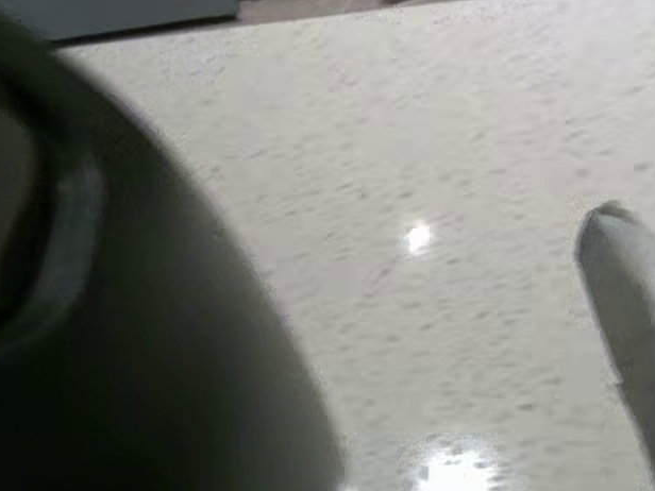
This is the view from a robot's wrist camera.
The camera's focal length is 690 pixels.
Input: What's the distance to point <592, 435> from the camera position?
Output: About 0.232 m from the camera.
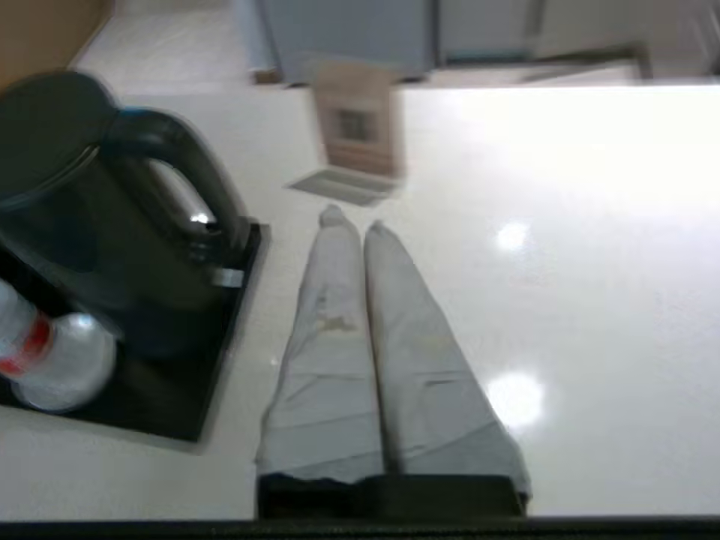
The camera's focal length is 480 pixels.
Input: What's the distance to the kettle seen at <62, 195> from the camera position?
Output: About 0.296 m from the camera.
